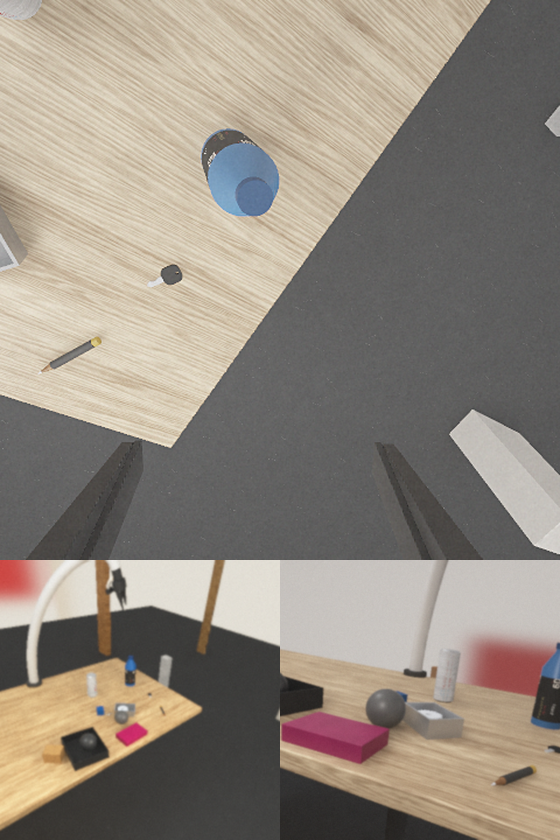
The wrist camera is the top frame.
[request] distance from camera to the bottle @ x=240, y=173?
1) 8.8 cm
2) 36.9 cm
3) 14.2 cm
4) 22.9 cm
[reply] 2) 36.9 cm
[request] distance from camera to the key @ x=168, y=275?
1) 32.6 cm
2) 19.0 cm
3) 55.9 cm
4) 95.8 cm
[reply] 3) 55.9 cm
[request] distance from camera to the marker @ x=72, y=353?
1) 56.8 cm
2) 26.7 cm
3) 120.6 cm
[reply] 1) 56.8 cm
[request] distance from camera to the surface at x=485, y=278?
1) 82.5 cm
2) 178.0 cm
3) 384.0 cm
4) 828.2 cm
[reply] 2) 178.0 cm
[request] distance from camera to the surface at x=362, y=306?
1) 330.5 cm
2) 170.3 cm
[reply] 2) 170.3 cm
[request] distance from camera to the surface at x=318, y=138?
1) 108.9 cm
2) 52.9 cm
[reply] 2) 52.9 cm
